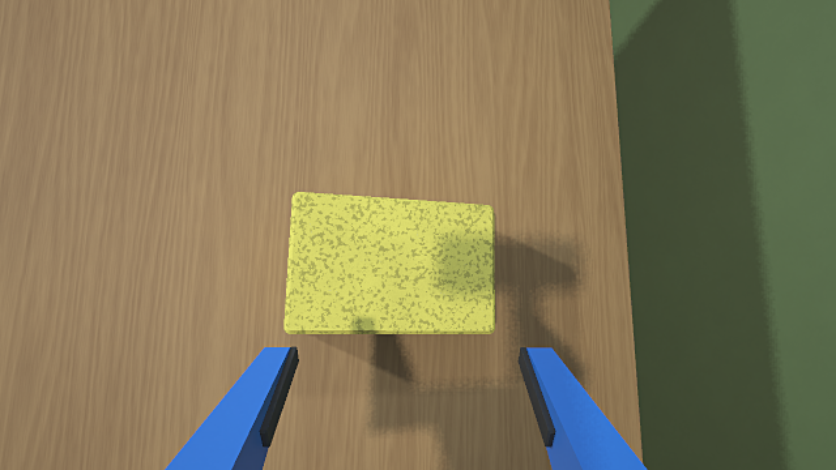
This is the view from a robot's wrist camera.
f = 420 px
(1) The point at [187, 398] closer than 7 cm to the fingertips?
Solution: No.
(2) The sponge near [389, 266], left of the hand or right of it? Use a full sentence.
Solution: With the gripper as reference, the sponge near [389, 266] sits to the left.
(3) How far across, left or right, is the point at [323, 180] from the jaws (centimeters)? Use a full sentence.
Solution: To be in line with the point at [323, 180], the fingertips should slide 5.3 cm left.
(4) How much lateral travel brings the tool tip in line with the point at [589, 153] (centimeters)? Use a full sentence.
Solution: The arm's lateral step to align the jaws with the point at [589, 153] is 12.8 cm right.
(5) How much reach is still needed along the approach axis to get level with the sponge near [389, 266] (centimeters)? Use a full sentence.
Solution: Only counting the approach direction, the sponge near [389, 266] is forward of the fingertip plane by 8.8 cm.
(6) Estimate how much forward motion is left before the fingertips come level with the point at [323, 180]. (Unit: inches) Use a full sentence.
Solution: The fingertips would draw even with the point at [323, 180] after a forward move of 5.7 in.
